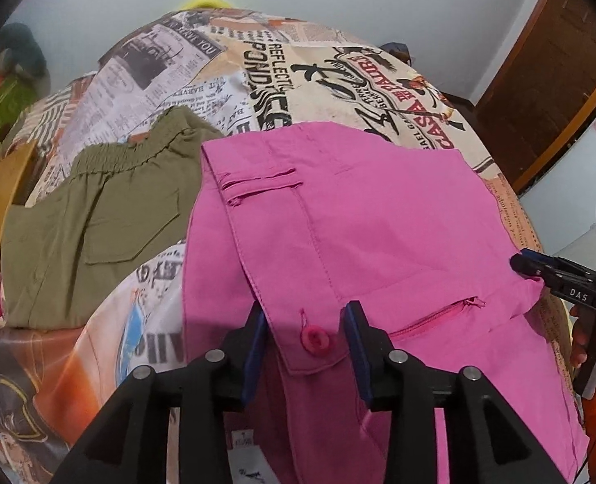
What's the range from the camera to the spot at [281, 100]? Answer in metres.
About 0.216 m
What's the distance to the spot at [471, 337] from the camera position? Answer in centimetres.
About 13.1 cm
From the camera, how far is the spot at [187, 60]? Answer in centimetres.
About 29.5 cm
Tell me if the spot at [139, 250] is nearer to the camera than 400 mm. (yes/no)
Yes
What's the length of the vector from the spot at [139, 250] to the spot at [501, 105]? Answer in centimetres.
About 237.7 cm
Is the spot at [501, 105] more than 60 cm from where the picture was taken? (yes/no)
Yes
